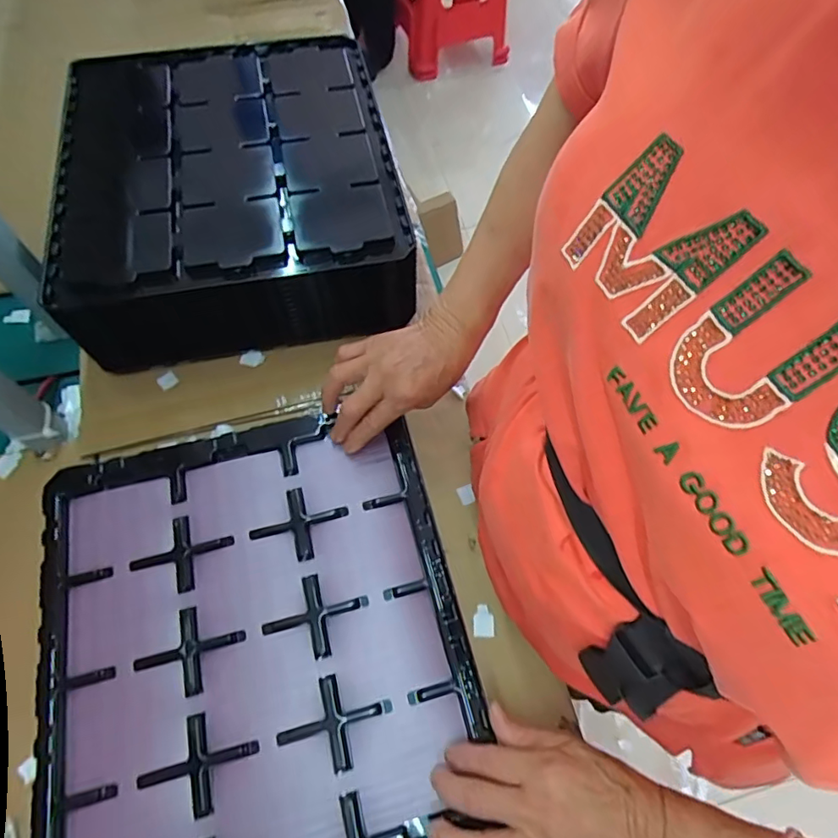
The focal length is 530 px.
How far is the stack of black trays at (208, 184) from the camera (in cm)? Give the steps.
Opposite edges: (47, 236), (416, 236)
Physical size ≈ 42.4 cm
Apparent size = 416 - 47 = 369 px
Distance = focal length * physical size / apparent size = 530 * 42.4 / 369 = 60.9 cm
